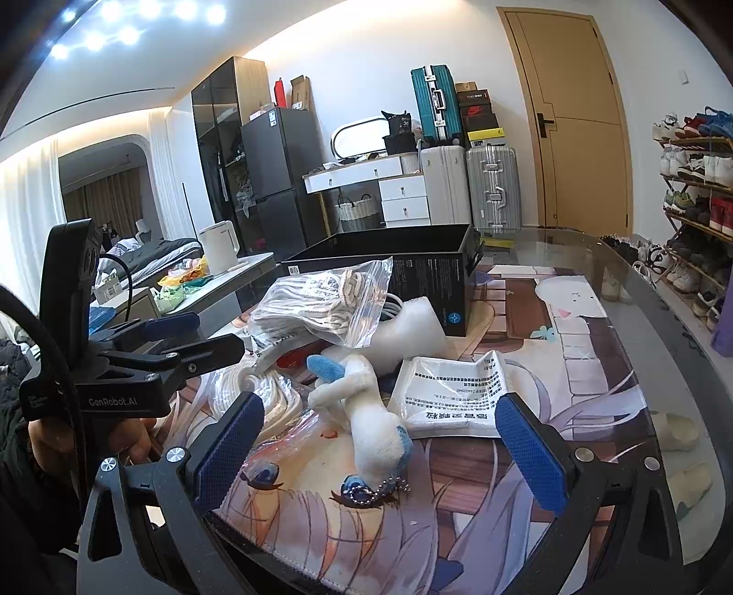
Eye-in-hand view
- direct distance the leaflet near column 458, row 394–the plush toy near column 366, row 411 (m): 0.06
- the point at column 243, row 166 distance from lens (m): 2.31
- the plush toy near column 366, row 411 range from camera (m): 0.14
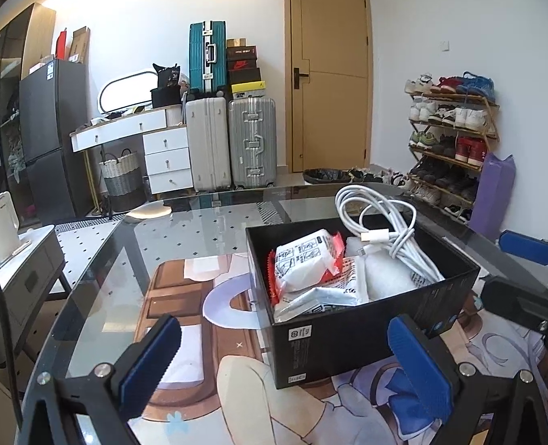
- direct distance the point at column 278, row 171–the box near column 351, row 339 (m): 2.31
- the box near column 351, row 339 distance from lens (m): 0.14
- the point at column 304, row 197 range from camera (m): 0.53
